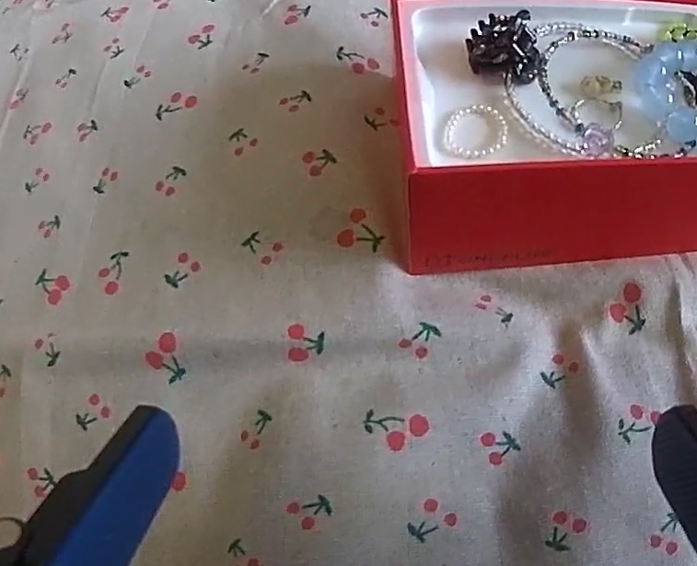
depth order pixel (557, 36) vs pixel (558, 548) - farther	Pixel (557, 36)
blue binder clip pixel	Blue binder clip not visible
red box (x, y)	(629, 217)
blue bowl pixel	No blue bowl in this image
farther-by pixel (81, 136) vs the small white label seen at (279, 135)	No small white label in this image
lens-to-black hair clip distance	16.2 cm
